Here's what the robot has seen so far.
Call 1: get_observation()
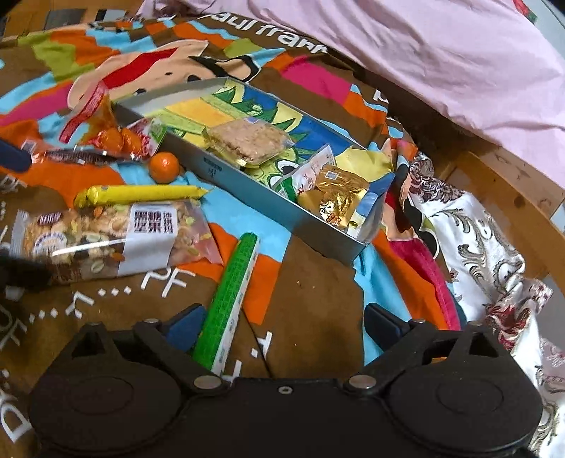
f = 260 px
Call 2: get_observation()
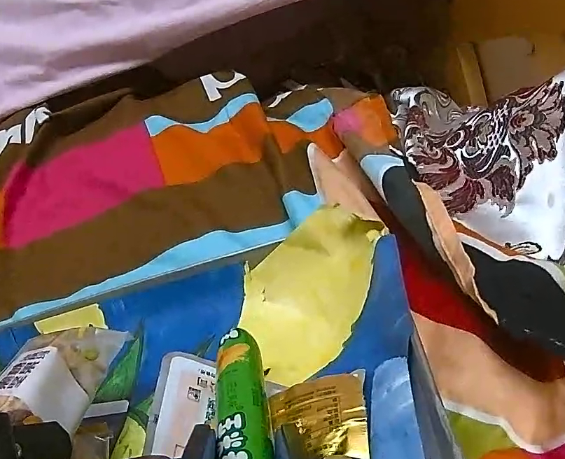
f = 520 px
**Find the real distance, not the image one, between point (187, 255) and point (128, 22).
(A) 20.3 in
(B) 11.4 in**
(B)

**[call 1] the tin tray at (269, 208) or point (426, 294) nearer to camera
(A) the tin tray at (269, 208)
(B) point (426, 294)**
(B)

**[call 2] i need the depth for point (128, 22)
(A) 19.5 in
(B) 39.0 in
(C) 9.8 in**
(A)

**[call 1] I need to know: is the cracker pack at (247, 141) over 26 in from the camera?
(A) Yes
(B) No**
(B)

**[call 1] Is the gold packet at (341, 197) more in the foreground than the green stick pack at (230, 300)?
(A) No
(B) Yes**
(A)

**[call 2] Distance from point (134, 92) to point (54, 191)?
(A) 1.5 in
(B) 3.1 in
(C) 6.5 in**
(C)

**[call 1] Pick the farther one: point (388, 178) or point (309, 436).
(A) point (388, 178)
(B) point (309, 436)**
(A)

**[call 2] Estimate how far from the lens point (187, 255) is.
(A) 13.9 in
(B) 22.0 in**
(A)

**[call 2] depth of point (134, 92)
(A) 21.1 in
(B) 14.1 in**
(A)

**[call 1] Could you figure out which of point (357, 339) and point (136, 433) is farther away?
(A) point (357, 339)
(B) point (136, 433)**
(A)

